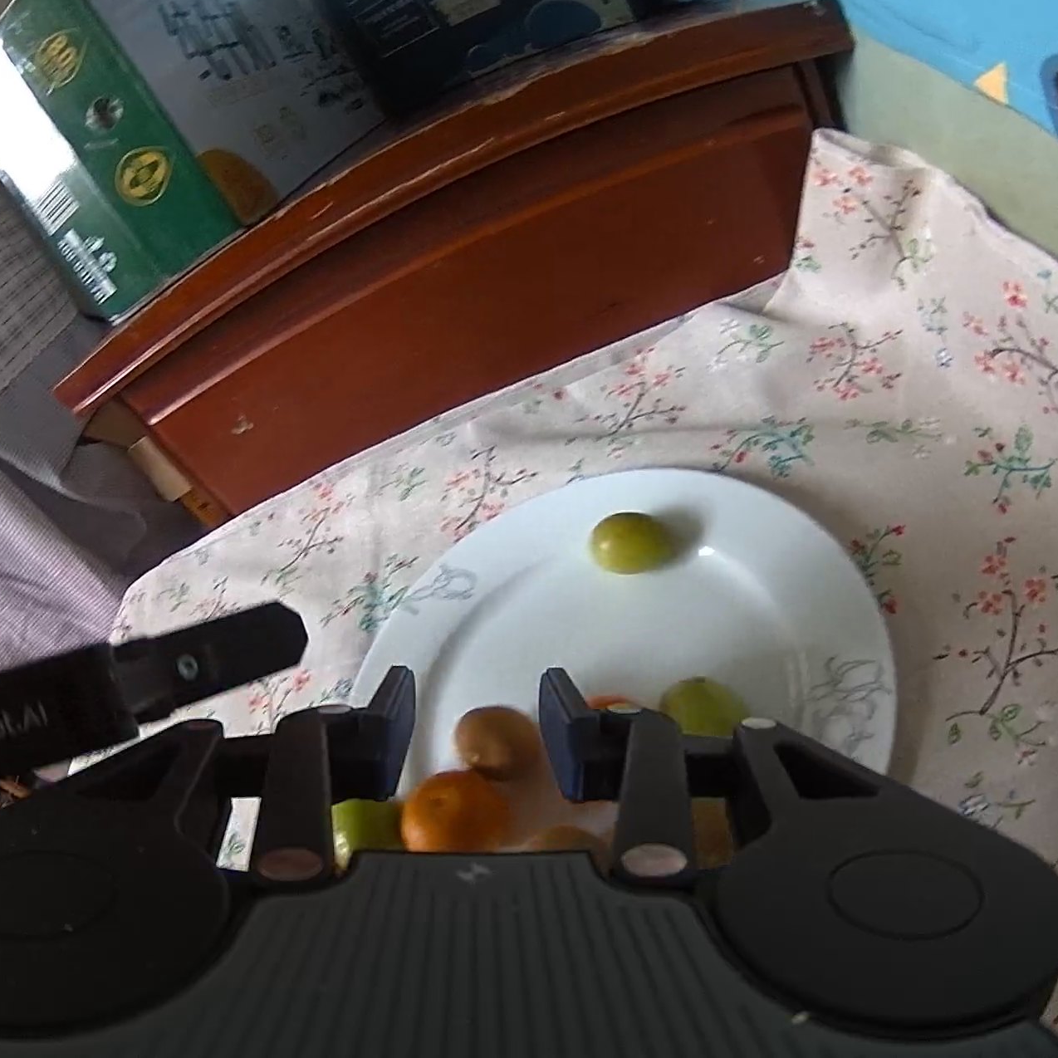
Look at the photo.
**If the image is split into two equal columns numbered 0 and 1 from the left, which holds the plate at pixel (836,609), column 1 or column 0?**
Column 1

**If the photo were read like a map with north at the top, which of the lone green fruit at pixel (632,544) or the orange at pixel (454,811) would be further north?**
The lone green fruit

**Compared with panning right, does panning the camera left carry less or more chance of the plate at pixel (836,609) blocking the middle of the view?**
Less

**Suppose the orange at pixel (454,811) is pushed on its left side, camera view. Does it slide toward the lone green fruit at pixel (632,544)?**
Yes

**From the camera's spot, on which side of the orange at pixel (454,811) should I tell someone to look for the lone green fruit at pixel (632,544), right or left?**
Right

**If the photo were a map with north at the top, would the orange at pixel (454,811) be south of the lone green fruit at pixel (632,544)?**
Yes

